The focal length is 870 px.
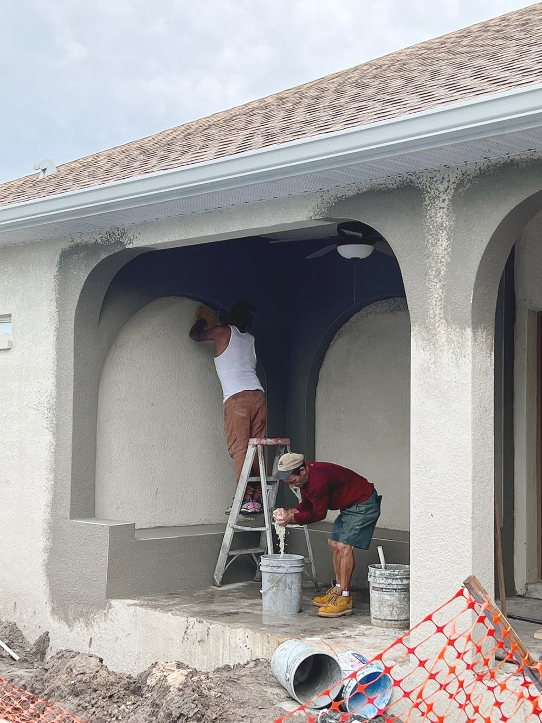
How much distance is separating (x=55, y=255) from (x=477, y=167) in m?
3.99

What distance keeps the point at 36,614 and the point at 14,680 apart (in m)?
1.09

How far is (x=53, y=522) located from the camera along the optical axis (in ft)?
24.1

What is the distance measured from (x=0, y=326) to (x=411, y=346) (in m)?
4.52

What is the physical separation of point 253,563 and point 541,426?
9.46 feet

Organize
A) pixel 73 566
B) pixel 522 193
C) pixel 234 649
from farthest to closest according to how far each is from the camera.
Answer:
1. pixel 73 566
2. pixel 234 649
3. pixel 522 193

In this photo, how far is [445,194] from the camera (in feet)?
16.5

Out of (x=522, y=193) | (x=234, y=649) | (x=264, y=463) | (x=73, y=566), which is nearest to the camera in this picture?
(x=522, y=193)

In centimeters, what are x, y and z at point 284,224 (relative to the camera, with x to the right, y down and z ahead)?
(9, -93, 591)

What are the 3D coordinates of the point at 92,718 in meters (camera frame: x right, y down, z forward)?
(-1.08, 2.17, 5.30)

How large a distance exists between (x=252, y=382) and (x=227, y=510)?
3.88 ft

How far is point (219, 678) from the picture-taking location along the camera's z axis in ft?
17.2

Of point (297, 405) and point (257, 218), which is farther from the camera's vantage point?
point (297, 405)

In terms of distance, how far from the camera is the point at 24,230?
23.6 feet

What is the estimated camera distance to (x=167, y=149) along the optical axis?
7.51 meters

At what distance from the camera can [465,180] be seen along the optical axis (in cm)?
493

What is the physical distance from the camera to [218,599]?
23.2 feet

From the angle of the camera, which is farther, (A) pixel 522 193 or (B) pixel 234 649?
(B) pixel 234 649

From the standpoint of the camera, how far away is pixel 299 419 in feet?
28.6

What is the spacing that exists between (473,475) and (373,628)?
1712 millimetres

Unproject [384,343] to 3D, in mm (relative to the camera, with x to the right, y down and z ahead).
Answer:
(1065, -166, 8242)

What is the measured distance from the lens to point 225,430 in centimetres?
802

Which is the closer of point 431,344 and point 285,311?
point 431,344
